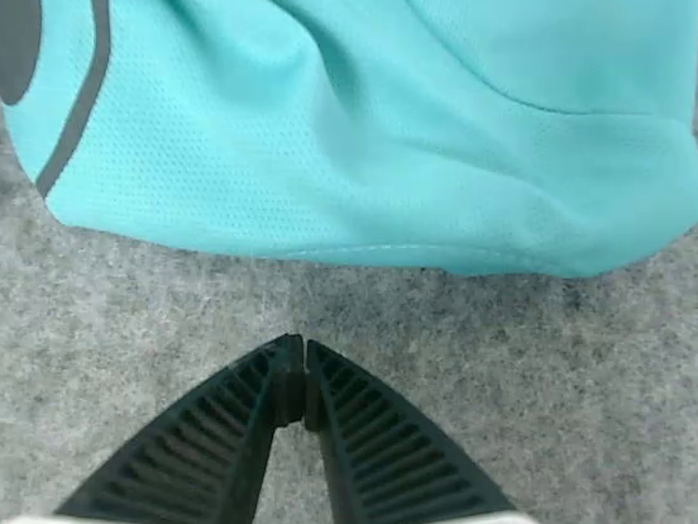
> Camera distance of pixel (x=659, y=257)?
14 cm.
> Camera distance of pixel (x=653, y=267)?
14 cm.
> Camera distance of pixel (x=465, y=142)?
11 cm.
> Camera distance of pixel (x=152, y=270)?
14 cm.
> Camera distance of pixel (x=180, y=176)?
11 cm.
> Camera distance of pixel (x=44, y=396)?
14 cm.
